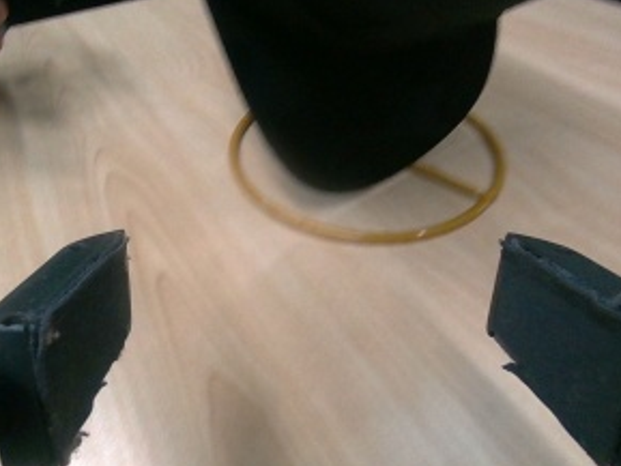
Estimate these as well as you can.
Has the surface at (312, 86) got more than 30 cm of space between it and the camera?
No
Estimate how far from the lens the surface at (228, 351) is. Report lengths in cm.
Estimated at 18.6 cm.
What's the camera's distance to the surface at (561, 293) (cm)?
It's about 7.9 cm away.
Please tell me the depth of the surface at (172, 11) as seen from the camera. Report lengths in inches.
The camera is 17.6 in from the surface at (172, 11).
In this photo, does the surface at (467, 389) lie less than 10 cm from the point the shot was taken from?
No
